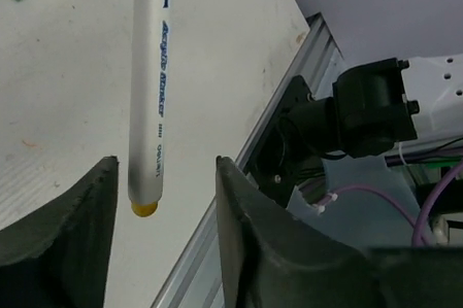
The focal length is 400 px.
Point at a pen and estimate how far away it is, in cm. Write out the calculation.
Location: (147, 72)
Endpoints: (131, 72), (166, 74)
Size in pixels = √((166 - 131)² + (74 - 72)²) = 35 px
True size ≈ 1.2 cm
Depth = focal length × true size / size in pixels = 400 × 1.2 / 35 = 13.7 cm
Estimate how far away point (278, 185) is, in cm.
44.6
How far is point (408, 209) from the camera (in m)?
0.765
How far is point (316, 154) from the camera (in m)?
0.452
